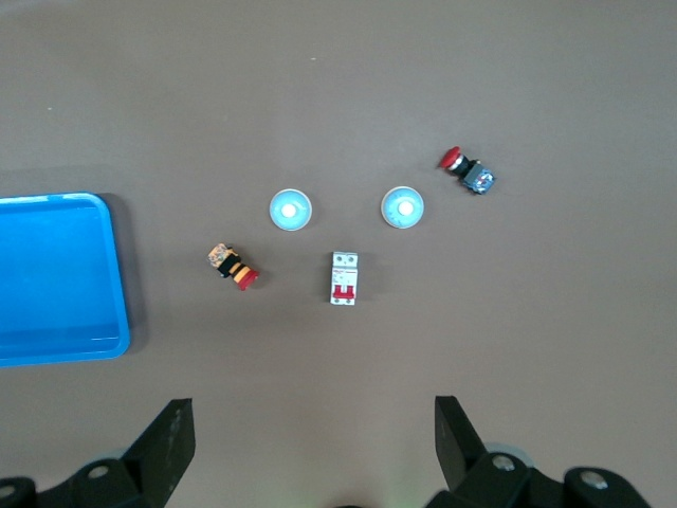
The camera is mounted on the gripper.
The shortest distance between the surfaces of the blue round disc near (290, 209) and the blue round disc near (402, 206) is 0.104 metres.
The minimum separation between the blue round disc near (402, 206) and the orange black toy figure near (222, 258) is 0.210 metres.
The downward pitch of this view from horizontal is 81°.
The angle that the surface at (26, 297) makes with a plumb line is 89°.
